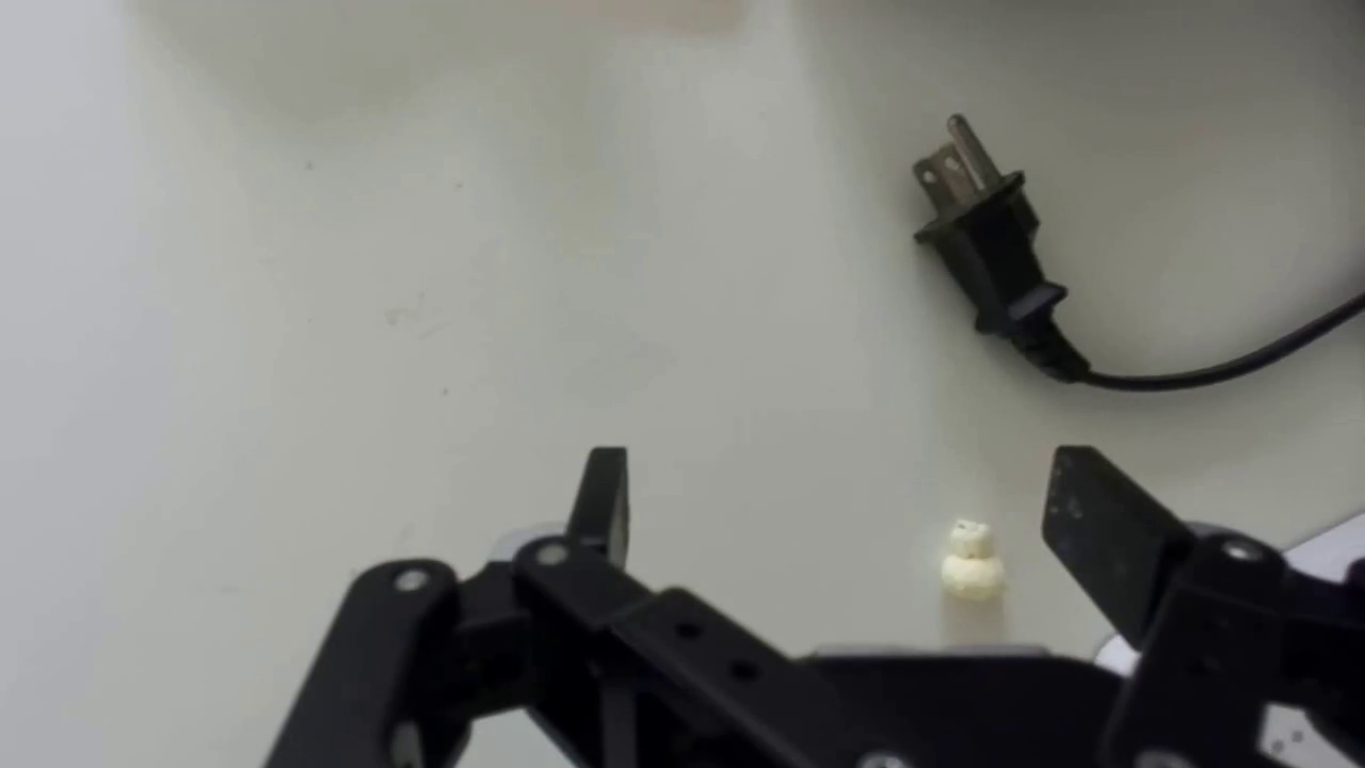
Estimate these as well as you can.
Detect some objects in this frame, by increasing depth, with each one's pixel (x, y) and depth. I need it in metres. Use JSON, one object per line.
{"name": "black power plug", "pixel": [984, 227], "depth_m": 0.202}
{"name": "white plastic object", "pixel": [972, 570], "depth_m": 0.218}

